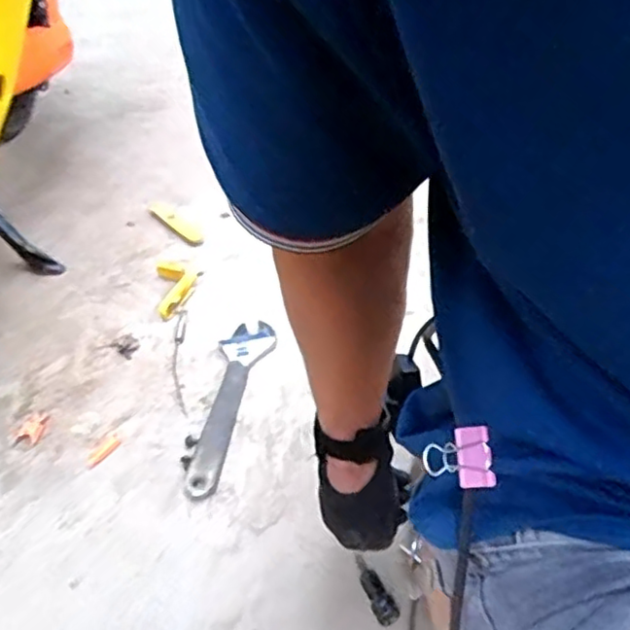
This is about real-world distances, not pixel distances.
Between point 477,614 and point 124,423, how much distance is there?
61.1 centimetres

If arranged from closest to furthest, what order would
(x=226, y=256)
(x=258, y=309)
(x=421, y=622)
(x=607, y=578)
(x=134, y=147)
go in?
(x=607, y=578)
(x=421, y=622)
(x=258, y=309)
(x=226, y=256)
(x=134, y=147)

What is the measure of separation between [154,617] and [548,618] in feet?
1.542

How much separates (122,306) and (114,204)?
328 mm

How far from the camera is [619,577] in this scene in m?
0.242

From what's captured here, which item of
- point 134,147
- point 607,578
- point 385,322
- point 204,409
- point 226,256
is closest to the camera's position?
point 607,578

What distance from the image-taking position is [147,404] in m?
0.832

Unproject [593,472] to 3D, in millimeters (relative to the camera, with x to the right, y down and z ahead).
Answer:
(110, 62, 254)

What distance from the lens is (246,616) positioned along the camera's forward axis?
2.018ft

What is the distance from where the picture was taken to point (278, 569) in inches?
25.63

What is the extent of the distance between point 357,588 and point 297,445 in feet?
0.628

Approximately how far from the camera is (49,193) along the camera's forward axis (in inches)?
49.81

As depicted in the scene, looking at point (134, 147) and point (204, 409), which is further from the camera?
point (134, 147)

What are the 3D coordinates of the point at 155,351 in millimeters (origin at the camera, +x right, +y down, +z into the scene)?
(-219, 51, 904)

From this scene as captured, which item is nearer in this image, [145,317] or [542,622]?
[542,622]

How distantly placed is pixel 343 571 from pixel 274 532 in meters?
0.085

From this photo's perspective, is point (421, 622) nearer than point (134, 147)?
Yes

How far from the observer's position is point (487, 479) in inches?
10.72

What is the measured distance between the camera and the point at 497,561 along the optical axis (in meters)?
0.276

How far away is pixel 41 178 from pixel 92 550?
2.882ft

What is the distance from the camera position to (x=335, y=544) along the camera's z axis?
2.185 ft

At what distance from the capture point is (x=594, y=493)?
25.5 centimetres

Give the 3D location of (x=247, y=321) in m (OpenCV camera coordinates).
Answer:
(-0.097, 0.010, 0.946)
